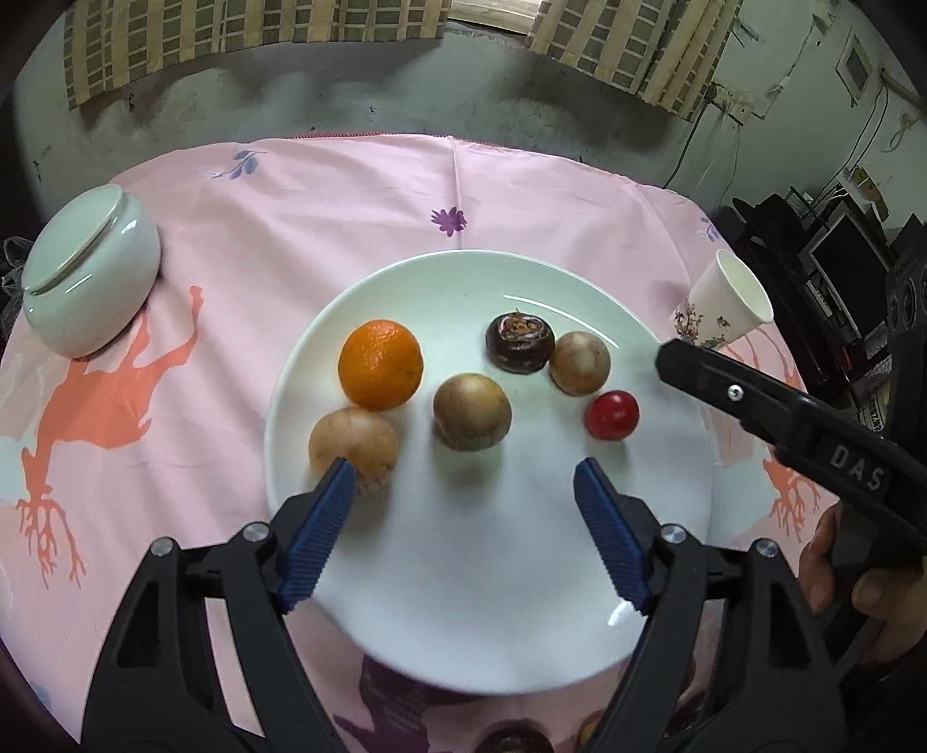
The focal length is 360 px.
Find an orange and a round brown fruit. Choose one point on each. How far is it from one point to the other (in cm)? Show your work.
Orange: at (381, 364), depth: about 16.3 cm
Round brown fruit: at (355, 435), depth: about 14.6 cm
Gap in the image plane: about 3.1 cm
Depth gap = 16.3 - 14.6 = 1.7 cm
Distance = sqrt(gap in the image plane^2 + depth gap^2) = sqrt(3.1^2 + 1.7^2) = 3.5 cm
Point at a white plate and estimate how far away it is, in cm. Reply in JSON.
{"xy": [468, 576], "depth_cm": 15.6}
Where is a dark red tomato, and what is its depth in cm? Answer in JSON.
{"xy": [613, 414], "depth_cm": 19.3}
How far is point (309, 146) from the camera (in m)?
0.30
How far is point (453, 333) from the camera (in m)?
0.22
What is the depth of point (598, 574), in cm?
16.5
